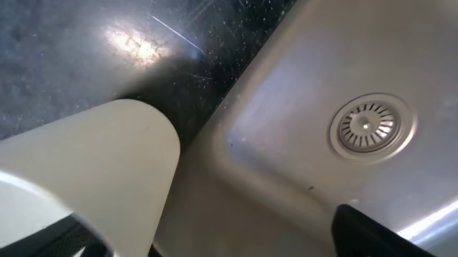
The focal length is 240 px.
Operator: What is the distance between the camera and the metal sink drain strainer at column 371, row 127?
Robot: 32.4 centimeters.
